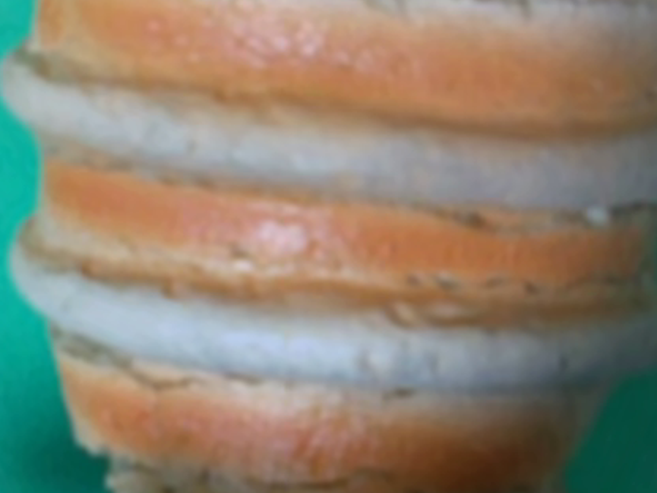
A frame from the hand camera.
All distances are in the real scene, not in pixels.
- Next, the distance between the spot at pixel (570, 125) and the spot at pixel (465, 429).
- 0.026 metres
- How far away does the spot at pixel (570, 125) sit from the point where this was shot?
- 0.077 metres
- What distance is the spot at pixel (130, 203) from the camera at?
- 0.078 metres
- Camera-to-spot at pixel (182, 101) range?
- 0.075 metres
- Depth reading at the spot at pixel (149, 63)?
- 0.076 metres
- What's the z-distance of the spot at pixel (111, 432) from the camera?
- 0.083 metres
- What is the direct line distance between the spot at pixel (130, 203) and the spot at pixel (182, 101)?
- 0.010 metres
